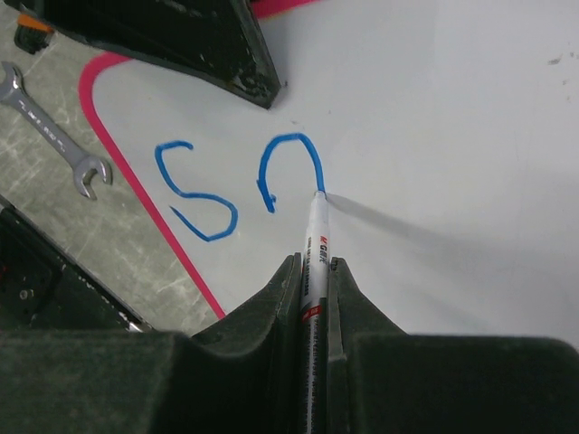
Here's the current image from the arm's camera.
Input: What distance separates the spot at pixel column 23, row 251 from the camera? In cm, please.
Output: ~45.7 cm
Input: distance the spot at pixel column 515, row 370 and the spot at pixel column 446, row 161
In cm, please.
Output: ~14.6 cm
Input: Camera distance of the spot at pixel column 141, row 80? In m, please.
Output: ~0.174 m
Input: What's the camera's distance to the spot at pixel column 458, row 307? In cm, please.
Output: ~20.9 cm
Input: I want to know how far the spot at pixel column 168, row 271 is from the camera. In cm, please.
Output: ~39.8 cm
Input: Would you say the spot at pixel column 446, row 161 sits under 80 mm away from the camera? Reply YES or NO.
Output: NO
